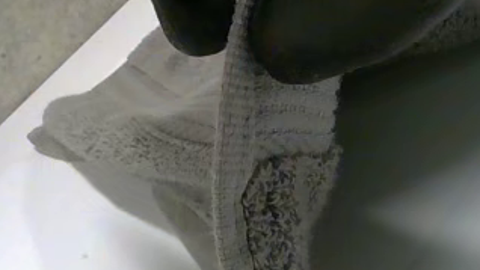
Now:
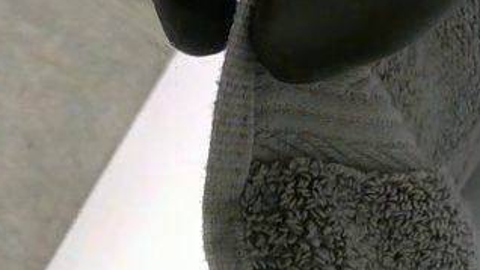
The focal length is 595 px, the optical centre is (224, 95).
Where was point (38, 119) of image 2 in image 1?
out of view
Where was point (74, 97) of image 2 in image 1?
out of view
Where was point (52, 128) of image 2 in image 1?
out of view
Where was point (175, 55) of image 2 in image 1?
out of view
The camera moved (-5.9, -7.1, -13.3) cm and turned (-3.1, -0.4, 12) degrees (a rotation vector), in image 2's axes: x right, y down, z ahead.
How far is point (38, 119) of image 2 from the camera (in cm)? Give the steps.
Match in image 1: out of view, so can't triangulate
Estimated depth ≈ 72.6 cm
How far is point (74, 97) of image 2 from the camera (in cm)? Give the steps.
Match in image 1: out of view, so can't triangulate
Estimated depth ≈ 74.8 cm
